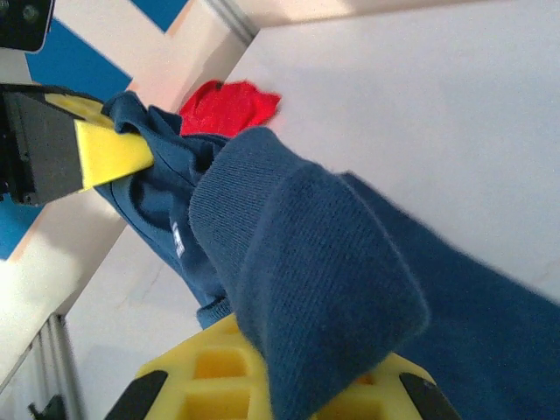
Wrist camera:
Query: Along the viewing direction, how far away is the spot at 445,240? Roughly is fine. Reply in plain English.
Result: Roughly 29 cm.
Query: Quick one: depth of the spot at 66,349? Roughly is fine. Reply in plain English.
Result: Maybe 61 cm.
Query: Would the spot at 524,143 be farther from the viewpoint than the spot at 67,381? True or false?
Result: False
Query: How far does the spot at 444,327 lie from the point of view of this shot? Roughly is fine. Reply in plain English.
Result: 24 cm.
